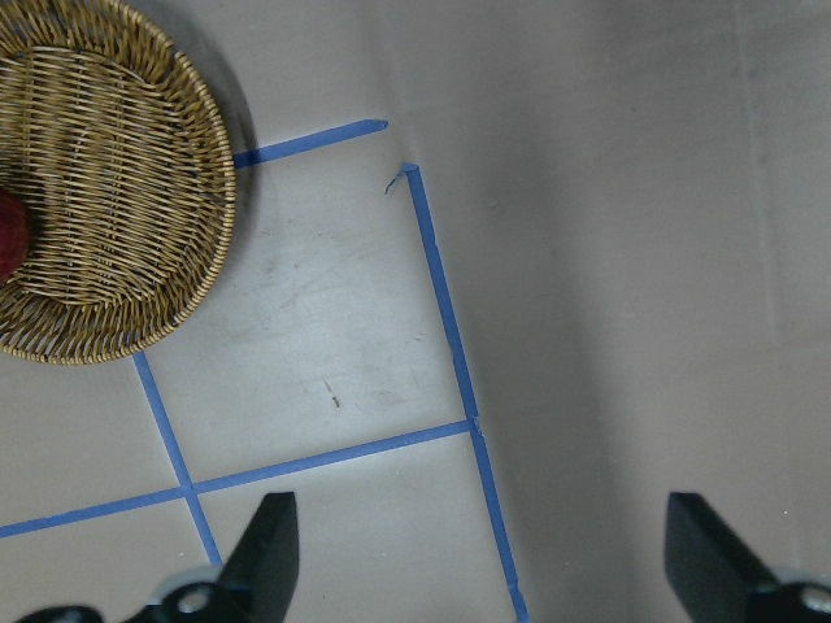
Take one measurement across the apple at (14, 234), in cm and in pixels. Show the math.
Actual size ~ 4.9 cm
Opposite edges: (14, 197), (14, 270)
Apparent size = 270 - 197 = 73 px
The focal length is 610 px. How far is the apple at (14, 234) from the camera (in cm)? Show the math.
Distance from the camera = focal length * actual size / apparent size = 610 * 4.9 / 73 = 40.9 cm
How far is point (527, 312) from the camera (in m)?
0.446
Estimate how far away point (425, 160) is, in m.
0.420
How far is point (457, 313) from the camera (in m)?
0.447
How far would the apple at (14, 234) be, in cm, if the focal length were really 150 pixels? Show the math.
Distance from the camera = focal length * actual size / apparent size = 150 * 4.9 / 73 = 10.1 cm
